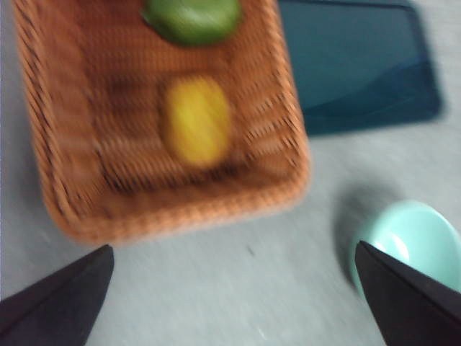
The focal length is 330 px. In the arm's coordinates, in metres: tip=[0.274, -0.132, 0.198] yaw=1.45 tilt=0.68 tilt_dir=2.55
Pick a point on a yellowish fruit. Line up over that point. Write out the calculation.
Yellowish fruit: at (196, 121)
Going straight down, the gripper lands at: (167, 253)
Error right in the picture ≈ 0.007 m
Error up in the picture ≈ 0.099 m
Picture right, in the arm's axes = (cos(yaw), sin(yaw)) = (cos(1.45), sin(1.45)) = (0.121, 0.993)
Picture up, in the arm's axes = (-sin(yaw), cos(yaw)) = (-0.993, 0.121)
Move = error right × picture right + error up × picture up = 0.007 × (0.121, 0.993) + 0.099 × (-0.993, 0.121) = (-0.097, 0.019) m
Goal = tip + move = (0.274, -0.132) + (-0.097, 0.019) = (0.177, -0.113) m
Distance to move = √((-0.097)² + 0.019²) = 0.099 m
Lined up before the move (within 0.02 m)? 0.099 ≥ 0.02, so no
